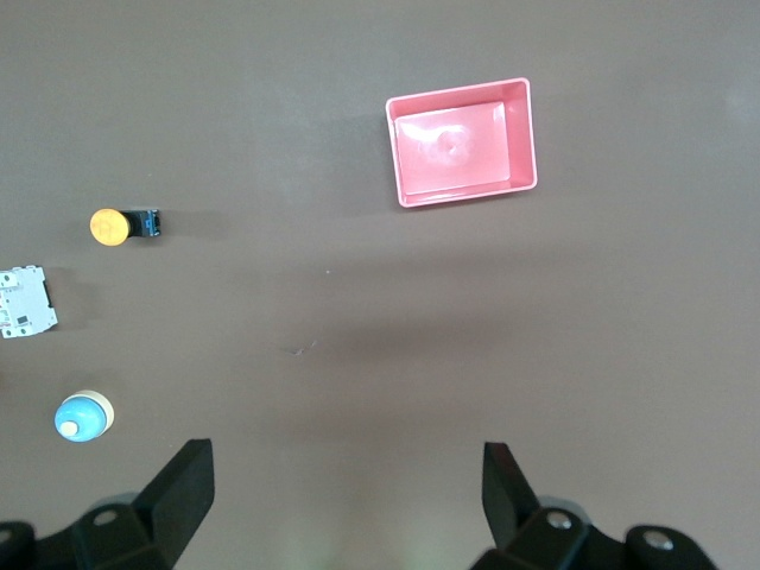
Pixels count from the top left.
What's the left/right, up/down, in/out move that gets the jaws onto the yellow button (centimetres)?
27.0 cm to the left, 8.6 cm up, 32.5 cm forward
What distance along the pointing axis separates the jaws from the pink bin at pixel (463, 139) (centimetres)?
38.7 cm
Tell me how to nudge the arm so it's aiming right at the pink bin. Measure in centimetres.
10.7 cm to the right, 18.6 cm up
